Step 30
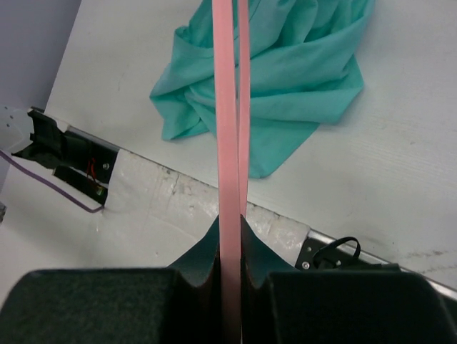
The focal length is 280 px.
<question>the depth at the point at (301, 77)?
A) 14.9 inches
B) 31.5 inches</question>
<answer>A</answer>
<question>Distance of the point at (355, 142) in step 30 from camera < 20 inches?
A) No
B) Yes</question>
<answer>B</answer>
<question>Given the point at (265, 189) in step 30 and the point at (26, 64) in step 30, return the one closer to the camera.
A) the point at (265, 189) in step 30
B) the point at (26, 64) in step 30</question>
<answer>A</answer>
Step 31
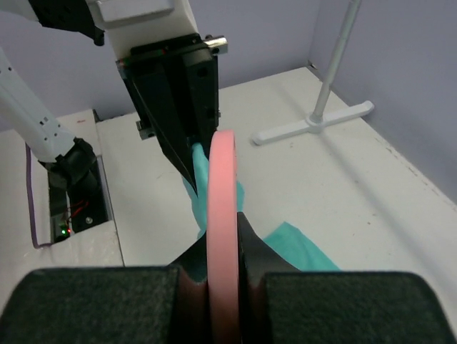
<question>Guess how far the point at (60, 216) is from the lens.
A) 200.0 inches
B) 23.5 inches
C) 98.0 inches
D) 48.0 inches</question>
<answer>B</answer>
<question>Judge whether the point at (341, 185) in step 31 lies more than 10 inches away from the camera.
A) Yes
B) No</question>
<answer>A</answer>
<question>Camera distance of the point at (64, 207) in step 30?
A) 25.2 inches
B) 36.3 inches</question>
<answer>A</answer>
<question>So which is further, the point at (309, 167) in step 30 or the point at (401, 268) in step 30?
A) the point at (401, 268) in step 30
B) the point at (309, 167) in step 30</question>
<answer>B</answer>
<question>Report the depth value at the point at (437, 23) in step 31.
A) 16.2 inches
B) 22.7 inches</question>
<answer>B</answer>
